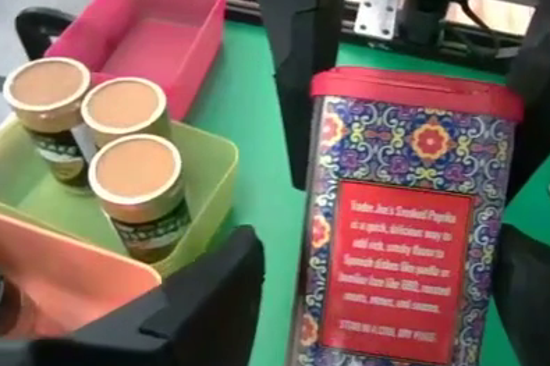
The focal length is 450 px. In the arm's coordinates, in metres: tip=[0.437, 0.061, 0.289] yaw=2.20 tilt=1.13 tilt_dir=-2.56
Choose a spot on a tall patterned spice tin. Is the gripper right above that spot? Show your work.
Tall patterned spice tin: pixel (401, 252)
Going straight down, the gripper lands at: (374, 249)
Gap right in the image ≈ 0.004 m
Gap up in the image ≈ -0.009 m
Image right, in the arm's axes = (cos(yaw), sin(yaw)) = (cos(2.20), sin(2.20)) = (-0.589, 0.808)
Image up, in the arm's axes = (-sin(yaw), cos(yaw)) = (-0.808, -0.589)
Move = gap right * image right + gap up * image up = 0.004 * (-0.589, 0.808) + (-0.009) * (-0.808, -0.589) = (0.005, 0.009) m
New position = tip + move = (0.437, 0.061) + (0.005, 0.009) = (0.442, 0.070) m
Distance to move = sqrt(0.005^2 + 0.009^2) = 0.010 m
Lined up (within 0.02 m)? 0.010 < 0.02, so yes
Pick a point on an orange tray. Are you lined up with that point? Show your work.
Orange tray: pixel (50, 285)
Going straight down, the gripper lands at: (374, 249)
Gap right in the image ≈ -0.207 m
Gap up in the image ≈ 0.115 m (as if seen from straight overhead; perspective puts the point's pixel below the landing spot)
Image right, in the arm's axes = (cos(yaw), sin(yaw)) = (cos(2.20), sin(2.20)) = (-0.589, 0.808)
Image up, in the arm's axes = (-sin(yaw), cos(yaw)) = (-0.808, -0.589)
Move = gap right * image right + gap up * image up = -0.207 * (-0.589, 0.808) + 0.115 * (-0.808, -0.589) = (0.029, -0.235) m
New position = tip + move = (0.437, 0.061) + (0.029, -0.235) = (0.466, -0.174) m
Distance to move = sqrt(0.029^2 + (-0.235)^2) = 0.237 m
Lined up (within 0.02 m)? 0.237 >= 0.02, so no
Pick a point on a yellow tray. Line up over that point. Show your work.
Yellow tray: pixel (210, 166)
Going straight down, the gripper lands at: (374, 249)
Gap right in the image ≈ -0.103 m
Gap up in the image ≈ 0.226 m
Image right, in the arm's axes = (cos(yaw), sin(yaw)) = (cos(2.20), sin(2.20)) = (-0.589, 0.808)
Image up, in the arm's axes = (-sin(yaw), cos(yaw)) = (-0.808, -0.589)
Move = gap right * image right + gap up * image up = -0.103 * (-0.589, 0.808) + 0.226 * (-0.808, -0.589) = (-0.122, -0.216) m
New position = tip + move = (0.437, 0.061) + (-0.122, -0.216) = (0.315, -0.155) m
Distance to move = sqrt((-0.122)^2 + (-0.216)^2) = 0.248 m
Lined up before moving (within 0.02 m)? 0.248 >= 0.02, so no
